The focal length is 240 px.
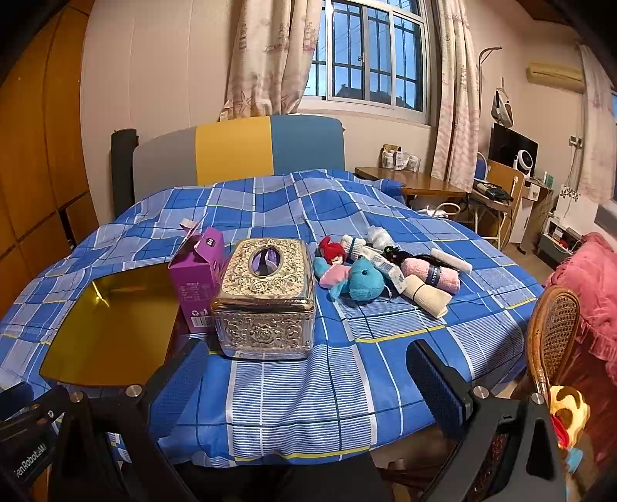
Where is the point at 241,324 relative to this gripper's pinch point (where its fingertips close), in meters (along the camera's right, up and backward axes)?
(-0.075, -0.025, -0.127)

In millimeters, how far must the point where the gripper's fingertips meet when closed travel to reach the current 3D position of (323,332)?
206

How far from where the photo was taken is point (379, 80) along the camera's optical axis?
1.256m

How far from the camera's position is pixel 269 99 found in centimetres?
104.6

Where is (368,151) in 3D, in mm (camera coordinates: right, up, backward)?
(423, 803, -1435)

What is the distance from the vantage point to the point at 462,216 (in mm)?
1677

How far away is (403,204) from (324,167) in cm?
44.8

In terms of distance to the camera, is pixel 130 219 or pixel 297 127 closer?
pixel 130 219

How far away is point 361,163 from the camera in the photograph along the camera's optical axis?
1469 millimetres

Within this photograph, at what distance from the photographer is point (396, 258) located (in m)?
0.502

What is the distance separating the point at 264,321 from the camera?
10.04 inches

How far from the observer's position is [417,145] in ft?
4.809

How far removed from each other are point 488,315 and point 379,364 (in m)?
0.267

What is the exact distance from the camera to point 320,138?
1083mm

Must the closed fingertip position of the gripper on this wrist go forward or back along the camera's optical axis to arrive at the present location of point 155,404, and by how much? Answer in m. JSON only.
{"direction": "back", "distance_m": 0.070}

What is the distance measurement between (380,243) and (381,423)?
1.328 ft

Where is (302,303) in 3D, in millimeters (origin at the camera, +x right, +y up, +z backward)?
(-4, -36, -252)

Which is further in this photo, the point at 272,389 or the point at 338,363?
the point at 338,363

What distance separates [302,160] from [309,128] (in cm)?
17.8

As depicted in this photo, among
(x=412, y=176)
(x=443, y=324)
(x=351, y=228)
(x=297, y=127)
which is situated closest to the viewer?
(x=443, y=324)

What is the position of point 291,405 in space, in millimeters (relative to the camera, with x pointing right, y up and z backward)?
(-18, -155, -241)

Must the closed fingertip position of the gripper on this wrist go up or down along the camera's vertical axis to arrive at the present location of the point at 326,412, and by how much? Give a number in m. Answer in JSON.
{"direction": "down", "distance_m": 0.126}

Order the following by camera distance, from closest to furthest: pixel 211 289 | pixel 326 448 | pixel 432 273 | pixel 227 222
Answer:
pixel 326 448 < pixel 211 289 < pixel 432 273 < pixel 227 222

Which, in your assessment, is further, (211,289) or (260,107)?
(260,107)

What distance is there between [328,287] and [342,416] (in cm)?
23.8

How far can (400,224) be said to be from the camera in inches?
27.00

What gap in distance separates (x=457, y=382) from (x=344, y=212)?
0.697 metres
